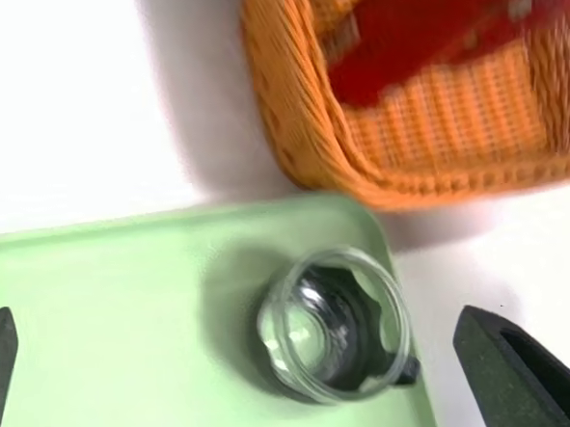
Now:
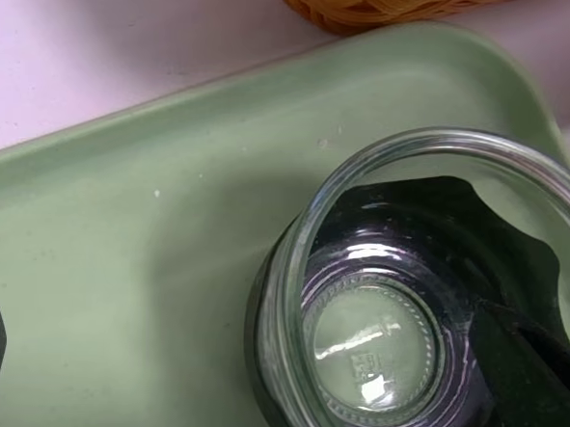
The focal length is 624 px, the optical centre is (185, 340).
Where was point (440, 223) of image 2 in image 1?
[336, 286]
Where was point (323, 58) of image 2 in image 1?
[294, 200]
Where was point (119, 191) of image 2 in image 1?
[194, 244]
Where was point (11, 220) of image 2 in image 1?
[144, 248]
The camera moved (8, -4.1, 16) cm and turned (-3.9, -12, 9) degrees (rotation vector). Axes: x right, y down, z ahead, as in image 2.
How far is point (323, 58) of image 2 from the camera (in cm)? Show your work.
Match in image 1: (294, 200)
Lens distortion: small
Corrected for the turn = (294, 200) rotated by (3.9, 12, -9) degrees = (410, 118)
Shift in x = 410 − 323 = 87 px
Pixels from centre = 410 − 185 = 225 px
Depth = (focal length × move right − pixels from centre × move ahead) / shift = (624 × 8 − 225 × 16) / 87 = (4992 − 3600) / 87 = 1392 / 87 = 16.0 cm
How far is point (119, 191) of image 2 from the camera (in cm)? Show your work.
Match in image 1: (194, 244)
Lens distortion: small
Corrected for the turn = (194, 244) rotated by (3.9, 12, -9) degrees = (308, 187)
Shift in x = 308 − 119 = 189 px
Pixels from centre = 308 − 185 = 123 px
Depth = (focal length × move right − pixels from centre × move ahead) / shift = (624 × 8 − 123 × 16) / 189 = (4992 − 1968) / 189 = 3024 / 189 = 16.0 cm
